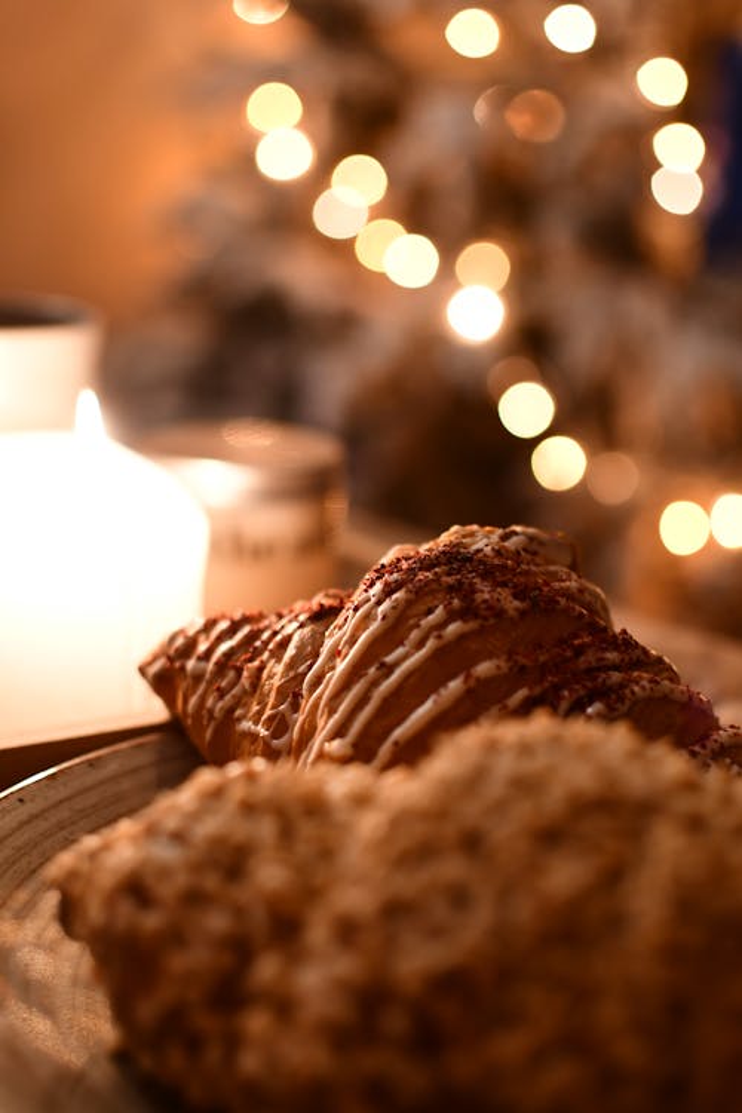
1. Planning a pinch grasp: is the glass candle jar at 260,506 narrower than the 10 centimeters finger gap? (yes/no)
yes
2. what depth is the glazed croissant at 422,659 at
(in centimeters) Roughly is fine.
From the lens, the glazed croissant at 422,659 is about 57 centimeters away.
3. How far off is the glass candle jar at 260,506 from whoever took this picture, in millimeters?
The z-distance from the camera to the glass candle jar at 260,506 is 808 millimeters.
